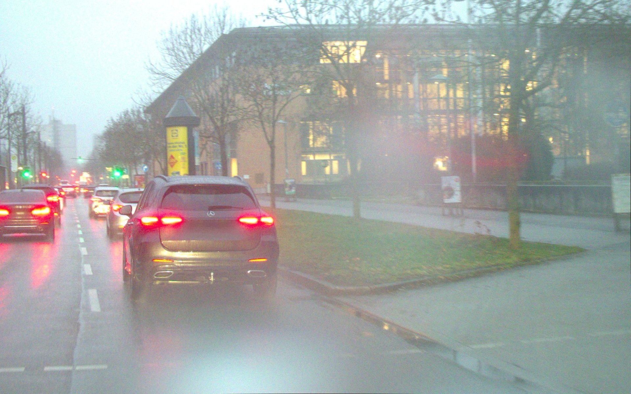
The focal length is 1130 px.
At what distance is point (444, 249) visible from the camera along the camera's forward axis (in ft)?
71.0

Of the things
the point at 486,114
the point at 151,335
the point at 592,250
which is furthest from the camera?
the point at 486,114

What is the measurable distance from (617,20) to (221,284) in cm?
959

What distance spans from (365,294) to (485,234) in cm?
729

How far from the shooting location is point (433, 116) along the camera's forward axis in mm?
63549

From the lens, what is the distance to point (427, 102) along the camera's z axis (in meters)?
62.9

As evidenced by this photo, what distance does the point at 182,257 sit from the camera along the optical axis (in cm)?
1334

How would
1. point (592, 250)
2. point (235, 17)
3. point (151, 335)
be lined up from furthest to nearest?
point (235, 17) → point (592, 250) → point (151, 335)

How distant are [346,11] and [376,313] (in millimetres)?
19279

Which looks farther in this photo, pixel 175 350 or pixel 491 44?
pixel 491 44

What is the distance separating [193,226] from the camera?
13.5 meters

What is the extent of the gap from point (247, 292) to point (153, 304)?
3.68 ft

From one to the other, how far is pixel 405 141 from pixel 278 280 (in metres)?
50.6

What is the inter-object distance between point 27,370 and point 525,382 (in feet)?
13.5

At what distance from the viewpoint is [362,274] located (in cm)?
1695

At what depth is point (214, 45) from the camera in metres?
55.4

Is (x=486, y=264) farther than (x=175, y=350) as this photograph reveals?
Yes

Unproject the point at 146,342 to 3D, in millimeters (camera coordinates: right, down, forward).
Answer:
(-1964, 1754, 13246)

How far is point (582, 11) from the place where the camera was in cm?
2076

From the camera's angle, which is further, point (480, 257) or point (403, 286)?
point (480, 257)

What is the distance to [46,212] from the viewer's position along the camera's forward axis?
31.6 metres

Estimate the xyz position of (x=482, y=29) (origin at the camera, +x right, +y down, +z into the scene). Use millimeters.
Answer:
(3122, -3012, 20786)

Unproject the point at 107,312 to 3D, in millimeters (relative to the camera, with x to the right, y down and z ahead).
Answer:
(-2413, 1386, 13186)
